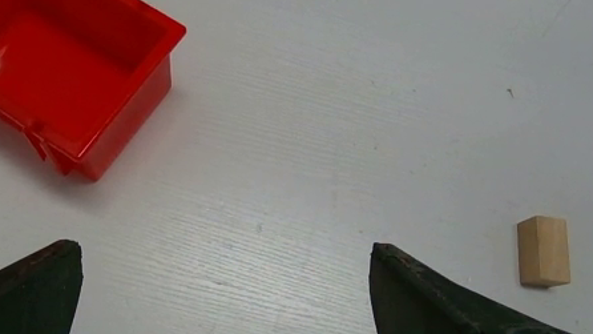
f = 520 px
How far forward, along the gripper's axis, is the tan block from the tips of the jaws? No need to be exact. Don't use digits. Fifteen centimetres.
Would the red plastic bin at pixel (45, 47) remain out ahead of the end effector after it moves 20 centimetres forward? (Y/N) Y.
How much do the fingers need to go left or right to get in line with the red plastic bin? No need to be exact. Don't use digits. Sixteen centimetres left.
